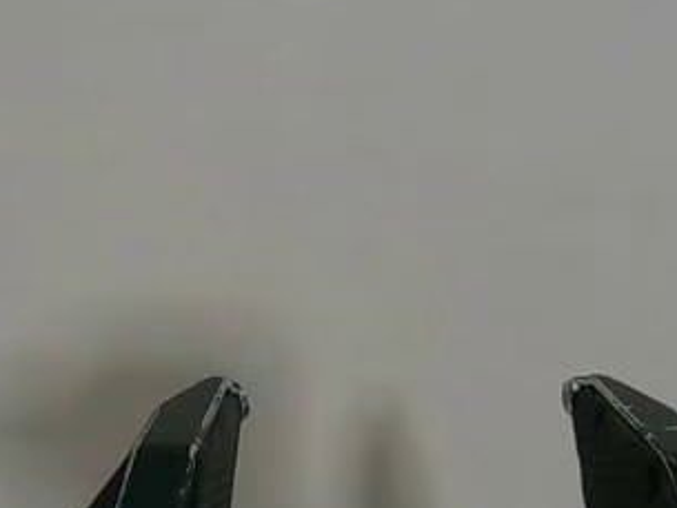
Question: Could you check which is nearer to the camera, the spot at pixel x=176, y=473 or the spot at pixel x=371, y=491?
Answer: The spot at pixel x=176, y=473

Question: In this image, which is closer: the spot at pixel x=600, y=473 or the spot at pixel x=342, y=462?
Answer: The spot at pixel x=600, y=473

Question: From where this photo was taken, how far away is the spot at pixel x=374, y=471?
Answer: Approximately 7.3 inches

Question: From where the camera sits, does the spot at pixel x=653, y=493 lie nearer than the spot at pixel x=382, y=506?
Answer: Yes

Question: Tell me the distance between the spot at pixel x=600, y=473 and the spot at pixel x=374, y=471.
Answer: Approximately 3.7 inches

